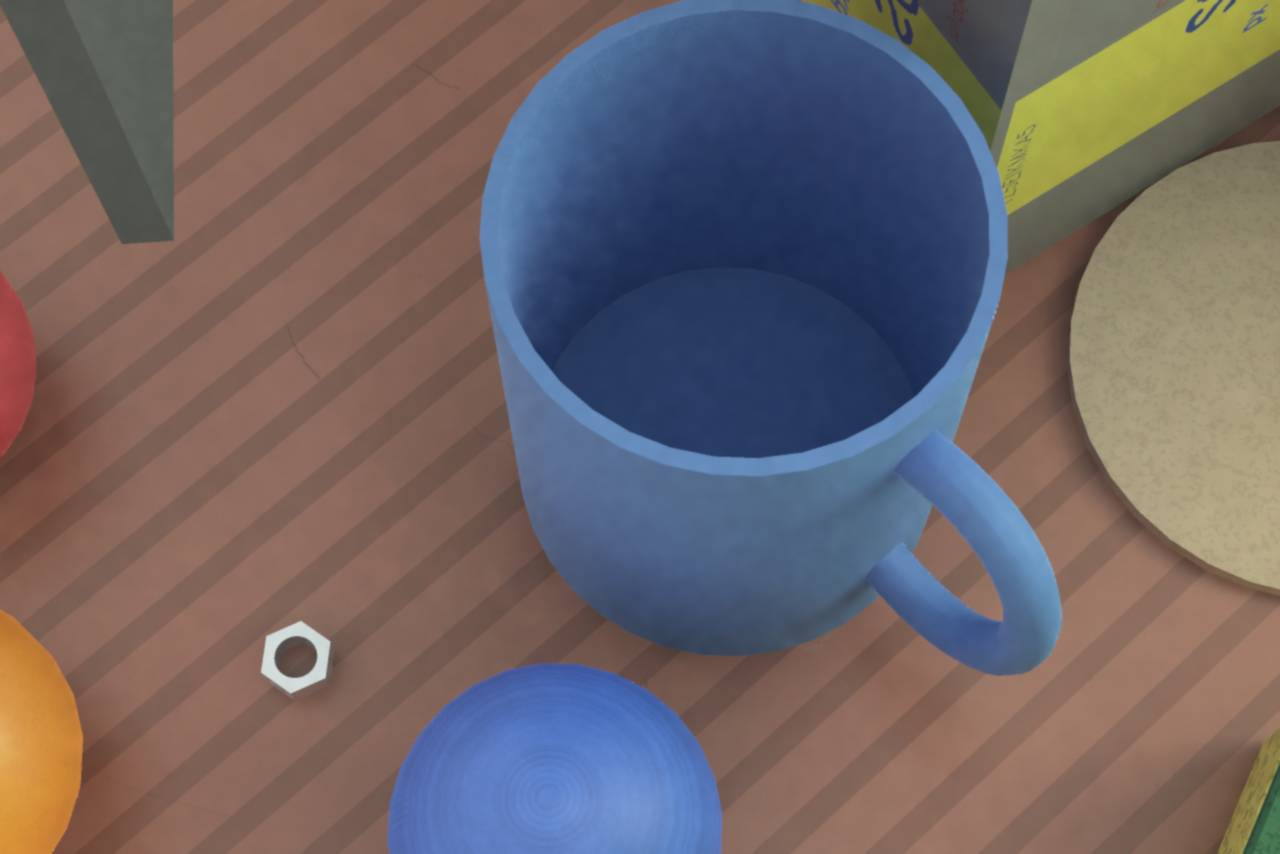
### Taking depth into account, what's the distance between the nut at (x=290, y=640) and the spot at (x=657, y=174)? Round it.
roughly 12 cm

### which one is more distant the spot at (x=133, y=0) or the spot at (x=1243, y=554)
the spot at (x=1243, y=554)

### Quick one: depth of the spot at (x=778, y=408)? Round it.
roughly 50 cm

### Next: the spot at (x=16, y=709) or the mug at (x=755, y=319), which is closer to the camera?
the spot at (x=16, y=709)

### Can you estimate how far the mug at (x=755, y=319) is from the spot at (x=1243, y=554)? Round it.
roughly 11 cm

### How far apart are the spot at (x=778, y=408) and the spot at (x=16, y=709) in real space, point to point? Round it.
roughly 16 cm

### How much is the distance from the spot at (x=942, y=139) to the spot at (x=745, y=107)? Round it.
roughly 5 cm

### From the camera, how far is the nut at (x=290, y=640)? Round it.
roughly 48 cm

